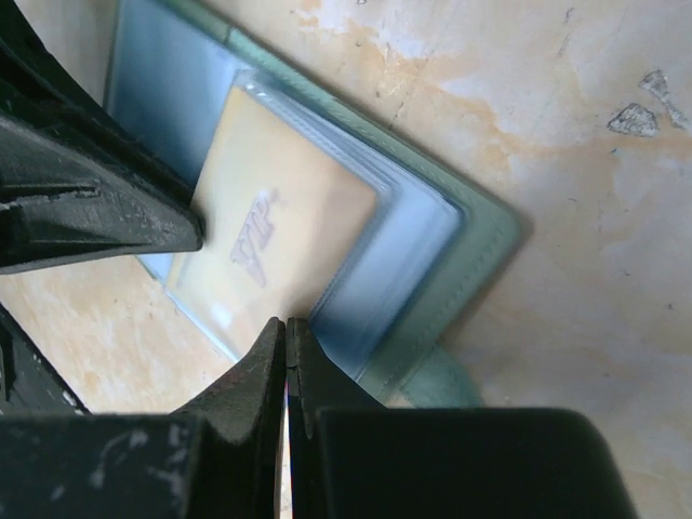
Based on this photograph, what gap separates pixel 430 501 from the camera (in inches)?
1.20

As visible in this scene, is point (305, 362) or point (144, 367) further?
point (144, 367)

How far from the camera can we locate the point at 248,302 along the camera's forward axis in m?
0.154

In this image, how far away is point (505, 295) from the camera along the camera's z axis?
0.382 feet

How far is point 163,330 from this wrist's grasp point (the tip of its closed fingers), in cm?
9.2

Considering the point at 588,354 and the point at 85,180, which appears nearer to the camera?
the point at 588,354

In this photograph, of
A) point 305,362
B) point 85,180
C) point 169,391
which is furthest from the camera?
point 169,391

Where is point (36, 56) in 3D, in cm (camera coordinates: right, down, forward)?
(-10.1, -6.6, 14.3)

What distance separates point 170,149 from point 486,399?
13.1cm

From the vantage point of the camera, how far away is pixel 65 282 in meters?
0.259

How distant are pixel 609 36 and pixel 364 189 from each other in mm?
59

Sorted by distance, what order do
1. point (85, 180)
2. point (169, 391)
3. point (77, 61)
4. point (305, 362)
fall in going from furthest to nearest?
point (169, 391) > point (77, 61) > point (85, 180) > point (305, 362)

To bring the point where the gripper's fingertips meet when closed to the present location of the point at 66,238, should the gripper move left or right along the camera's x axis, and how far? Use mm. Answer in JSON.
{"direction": "left", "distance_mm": 75}

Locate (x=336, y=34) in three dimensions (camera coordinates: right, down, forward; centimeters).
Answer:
(-0.3, -5.9, 12.3)

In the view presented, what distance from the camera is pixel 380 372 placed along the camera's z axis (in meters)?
0.139

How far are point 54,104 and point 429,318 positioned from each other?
13.5 cm

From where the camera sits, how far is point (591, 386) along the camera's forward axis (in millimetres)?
111

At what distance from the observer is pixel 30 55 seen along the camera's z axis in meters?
0.141

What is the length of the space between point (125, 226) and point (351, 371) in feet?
0.277

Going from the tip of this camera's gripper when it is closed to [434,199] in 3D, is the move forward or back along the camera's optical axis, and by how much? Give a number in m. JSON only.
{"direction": "back", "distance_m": 0.031}

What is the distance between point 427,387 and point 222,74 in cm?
11.2

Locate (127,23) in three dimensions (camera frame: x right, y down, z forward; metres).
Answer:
(-0.079, -0.085, 0.160)

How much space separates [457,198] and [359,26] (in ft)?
0.166

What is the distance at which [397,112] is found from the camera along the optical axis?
12.0cm

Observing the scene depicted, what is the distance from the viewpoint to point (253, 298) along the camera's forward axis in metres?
0.152

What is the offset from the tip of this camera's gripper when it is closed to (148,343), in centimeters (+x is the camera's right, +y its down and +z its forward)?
(-7.9, 2.0, 7.3)

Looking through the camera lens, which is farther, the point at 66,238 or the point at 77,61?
the point at 77,61
